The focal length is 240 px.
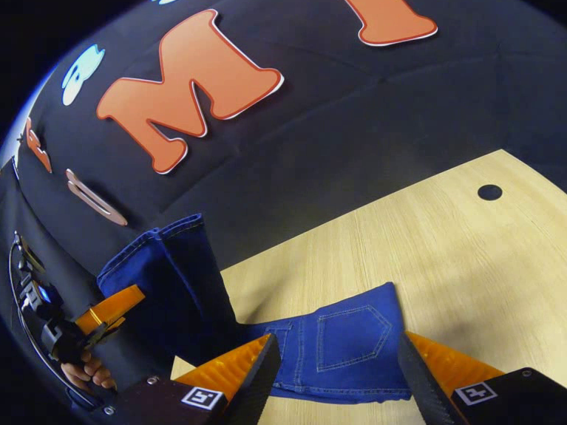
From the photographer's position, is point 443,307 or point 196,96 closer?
point 443,307

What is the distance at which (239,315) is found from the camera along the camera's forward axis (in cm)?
57.0

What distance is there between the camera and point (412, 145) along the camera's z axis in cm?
45.5

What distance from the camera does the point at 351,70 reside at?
0.354m

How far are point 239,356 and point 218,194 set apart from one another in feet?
1.671

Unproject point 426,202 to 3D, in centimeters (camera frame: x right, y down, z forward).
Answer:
(32.5, -3.3, 46.9)

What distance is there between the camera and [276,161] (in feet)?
1.667

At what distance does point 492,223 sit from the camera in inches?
12.11

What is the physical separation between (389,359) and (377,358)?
0.061 feet

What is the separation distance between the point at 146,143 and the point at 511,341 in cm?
78.4

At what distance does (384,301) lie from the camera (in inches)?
13.33

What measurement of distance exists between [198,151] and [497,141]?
73.0 centimetres

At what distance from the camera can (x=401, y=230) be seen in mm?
455

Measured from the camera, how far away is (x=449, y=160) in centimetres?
46.9

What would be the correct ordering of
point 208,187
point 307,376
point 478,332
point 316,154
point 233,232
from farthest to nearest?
point 233,232 > point 208,187 > point 316,154 > point 307,376 > point 478,332

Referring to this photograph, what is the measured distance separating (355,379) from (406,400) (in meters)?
0.086

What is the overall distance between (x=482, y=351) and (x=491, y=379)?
0.241 m

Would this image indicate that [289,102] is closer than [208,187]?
Yes

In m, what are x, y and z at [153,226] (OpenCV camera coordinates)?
(-0.422, 0.037, 0.676)

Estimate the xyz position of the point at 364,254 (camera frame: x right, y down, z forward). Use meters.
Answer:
(0.171, 0.101, 0.470)

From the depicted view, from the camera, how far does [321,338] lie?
1.155ft

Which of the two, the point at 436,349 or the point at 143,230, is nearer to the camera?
the point at 436,349

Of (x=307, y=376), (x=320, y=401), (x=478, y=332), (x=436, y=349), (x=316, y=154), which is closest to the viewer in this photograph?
(x=436, y=349)
